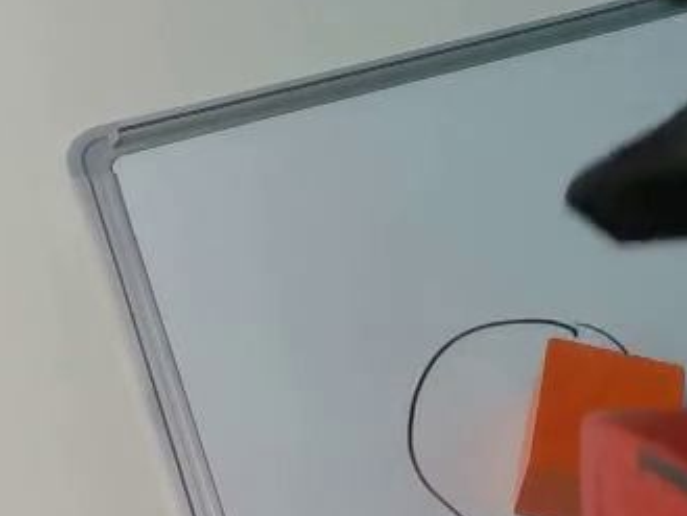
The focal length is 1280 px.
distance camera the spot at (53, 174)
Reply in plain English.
Estimated at 21.7 inches.
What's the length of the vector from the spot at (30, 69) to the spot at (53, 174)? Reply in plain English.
~2.4 inches
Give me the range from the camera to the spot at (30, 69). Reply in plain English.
Roughly 23.0 inches.
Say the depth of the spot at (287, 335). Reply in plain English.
About 19.8 inches from the camera.
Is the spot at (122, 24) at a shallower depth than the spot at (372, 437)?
no
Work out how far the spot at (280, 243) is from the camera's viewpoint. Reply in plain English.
The camera is 20.8 inches from the spot at (280, 243).
